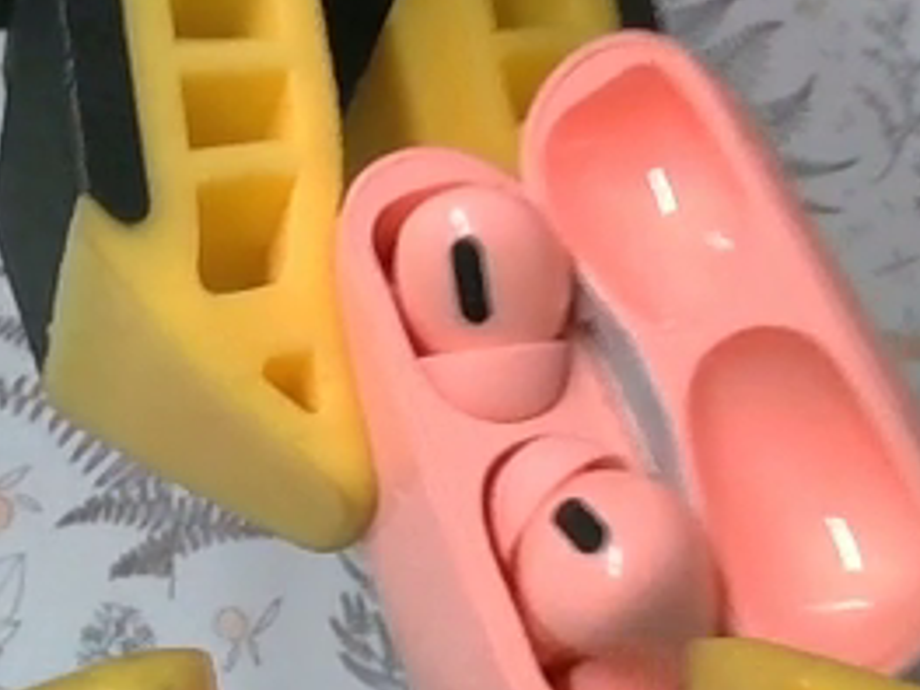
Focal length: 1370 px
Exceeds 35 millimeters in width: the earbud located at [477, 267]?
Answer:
nope
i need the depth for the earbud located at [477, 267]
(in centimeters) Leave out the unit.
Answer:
11.7
